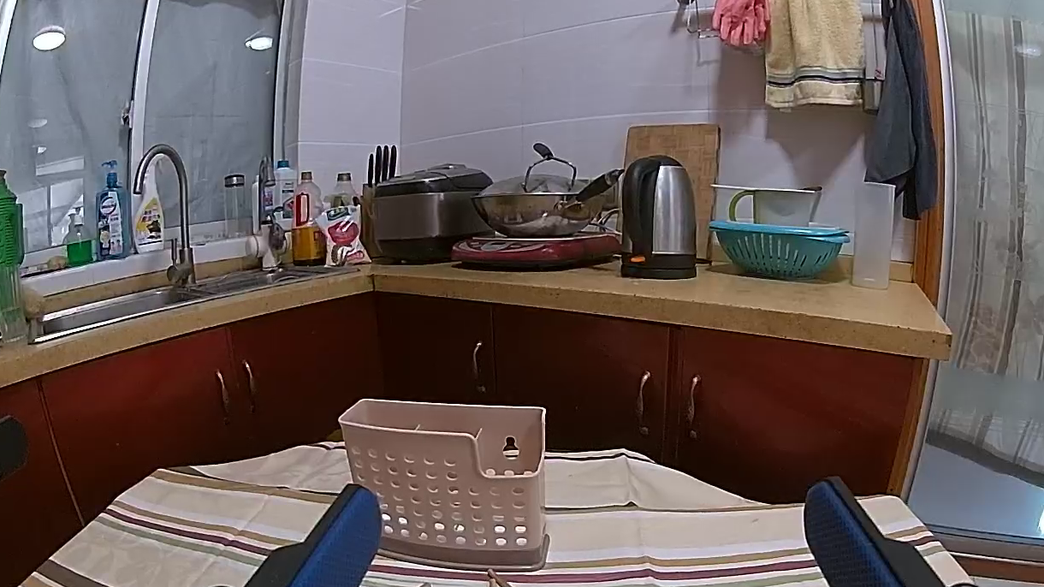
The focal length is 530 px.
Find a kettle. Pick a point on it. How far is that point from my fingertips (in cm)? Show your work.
Where the fingertips would meet: at (596, 487), depth ≈ 12.9 cm
Kettle: at (656, 188), depth ≈ 91.4 cm
Ahead = object depth - fingertip depth = 91.4 - 12.9 = 78.5 cm
Right of the fingertips ≈ 11.6 cm
Down from the fingertips ≈ -31.2 cm
Distance = √(ahead² + right² + down²) = √(78.5² + 11.6² + (-31.2)²) = 85.3 cm
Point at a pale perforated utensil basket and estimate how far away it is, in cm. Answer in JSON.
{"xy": [457, 477], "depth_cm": 42.8}
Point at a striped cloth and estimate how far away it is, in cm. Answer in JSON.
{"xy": [695, 586], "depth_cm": 43.3}
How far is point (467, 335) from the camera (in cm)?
100.6
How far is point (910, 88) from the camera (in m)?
0.886
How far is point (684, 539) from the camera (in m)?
0.503
